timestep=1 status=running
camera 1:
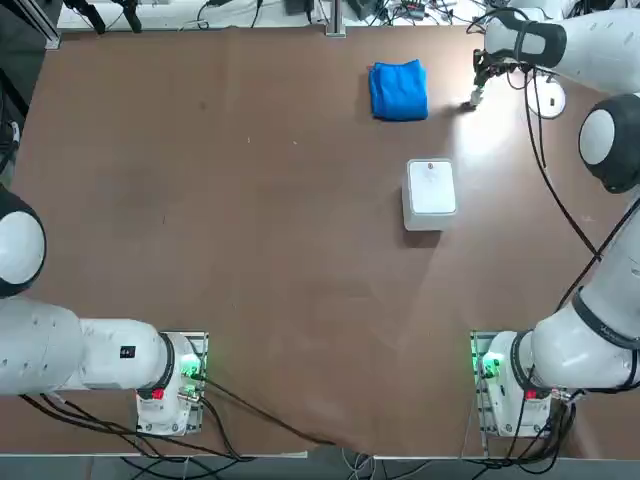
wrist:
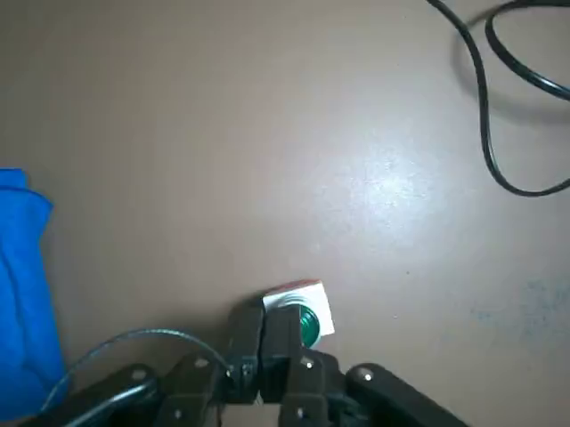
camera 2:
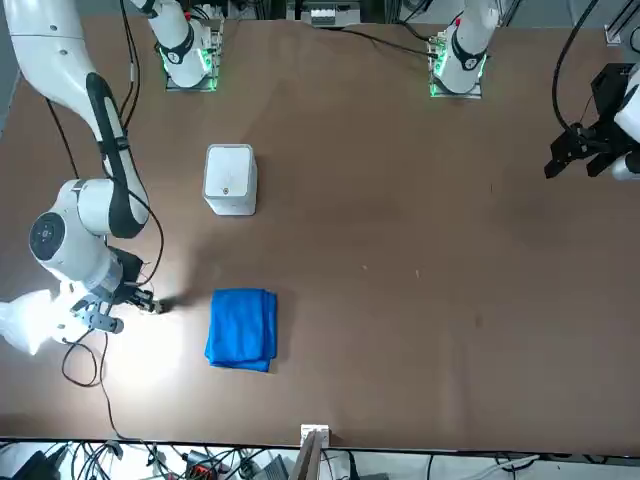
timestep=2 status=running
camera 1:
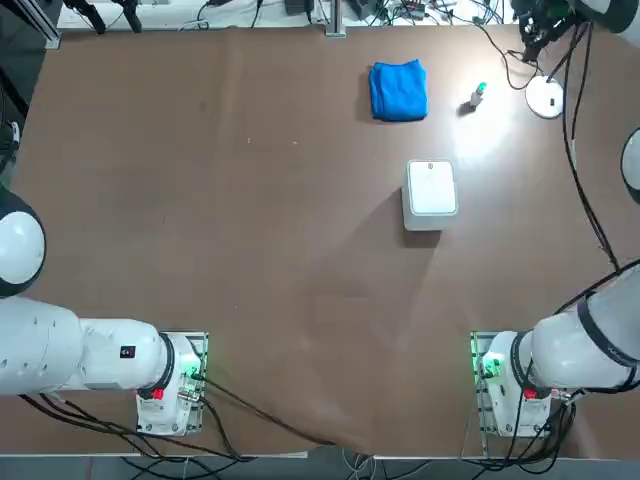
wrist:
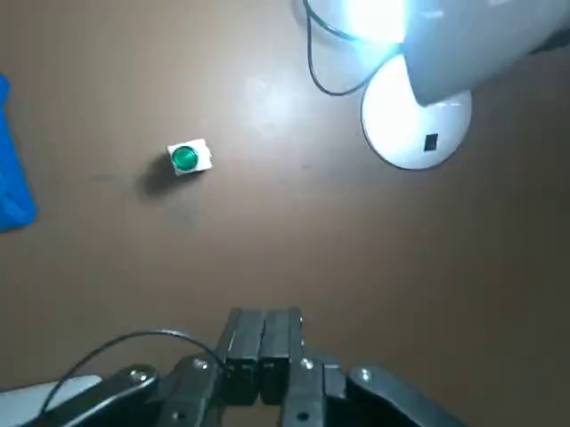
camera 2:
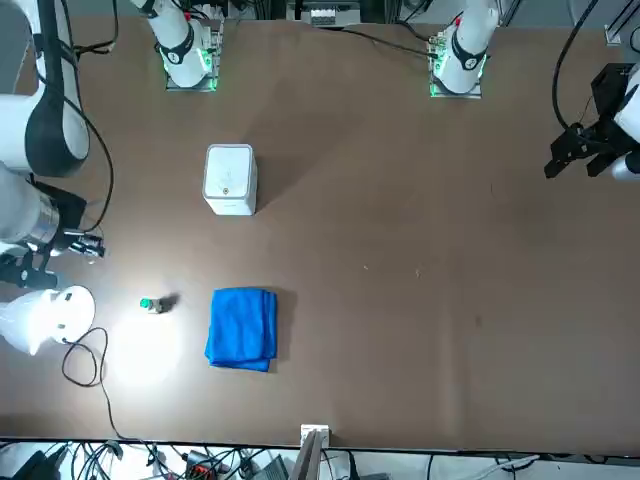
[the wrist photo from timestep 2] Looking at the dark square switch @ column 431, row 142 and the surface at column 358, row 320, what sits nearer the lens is the dark square switch @ column 431, row 142.
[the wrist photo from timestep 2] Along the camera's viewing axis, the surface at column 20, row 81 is 0.356 meters out.
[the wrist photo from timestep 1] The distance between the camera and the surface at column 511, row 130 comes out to 0.238 meters.
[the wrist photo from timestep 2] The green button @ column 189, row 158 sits 0.318 meters from the camera.
